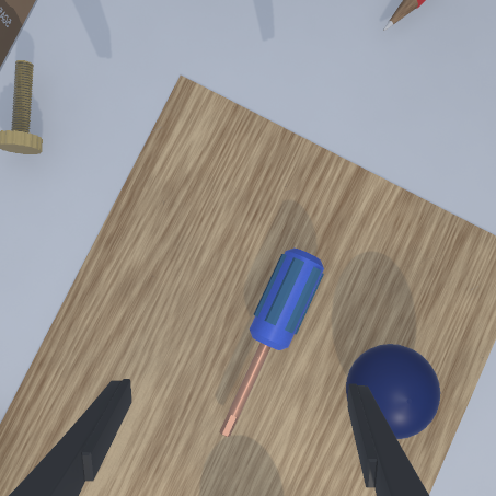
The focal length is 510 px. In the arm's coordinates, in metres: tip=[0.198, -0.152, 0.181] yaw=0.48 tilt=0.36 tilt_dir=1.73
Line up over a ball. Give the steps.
Ball: pixel (399, 387)
Going straight down, the gripper lands at: (230, 348)
Gap right in the image ≈ 0.071 m
Gap up in the image ≈ -0.010 m
Image right, in the arm's axes = (cos(yaw), sin(yaw)) = (cos(0.48), sin(0.48)) = (0.887, 0.462)
Image up, in the arm's axes = (-sin(yaw), cos(yaw)) = (-0.462, 0.887)
Move = gap right · image right + gap up · image up = 0.071 · (0.887, 0.462) + (-0.010) · (-0.462, 0.887) = (0.068, 0.024) m
Goal = tip + move = (0.198, -0.152) + (0.068, 0.024) = (0.266, -0.128) m
Distance to move = √(0.068² + 0.024²) = 0.072 m
Lined up already (within 0.02 m)? 0.072 ≥ 0.02, so no
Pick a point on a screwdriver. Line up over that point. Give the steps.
Screwdriver: pixel (278, 318)
Going straight down, the gripper lands at: (230, 348)
Gap right in the image ≈ 0.021 m
Gap up in the image ≈ 0.017 m
Image right, in the arm's axes = (cos(yaw), sin(yaw)) = (cos(0.48), sin(0.48)) = (0.887, 0.462)
Image up, in the arm's axes = (-sin(yaw), cos(yaw)) = (-0.462, 0.887)
Move = gap right · image right + gap up · image up = 0.021 · (0.887, 0.462) + 0.017 · (-0.462, 0.887) = (0.011, 0.025) m
Goal = tip + move = (0.198, -0.152) + (0.011, 0.025) = (0.209, -0.127) m
Distance to move = √(0.011² + 0.025²) = 0.027 m
Lined up already (within 0.02 m)? 0.027 ≥ 0.02, so no
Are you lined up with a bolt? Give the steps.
Bolt: pixel (21, 115)
Going straight down, the gripper lands at: (230, 348)
Gap right in the image ≈ -0.099 m
Gap up in the image ≈ 0.109 m
Image right, in the arm's axes = (cos(yaw), sin(yaw)) = (cos(0.48), sin(0.48)) = (0.887, 0.462)
Image up, in the arm's axes = (-sin(yaw), cos(yaw)) = (-0.462, 0.887)
Move = gap right · image right + gap up · image up = -0.099 · (0.887, 0.462) + 0.109 · (-0.462, 0.887) = (-0.138, 0.051) m
Goal = tip + move = (0.198, -0.152) + (-0.138, 0.051) = (0.060, -0.101) m
Distance to move = √((-0.138)² + 0.051²) = 0.147 m
Lined up (within 0.02 m)? 0.147 ≥ 0.02, so no
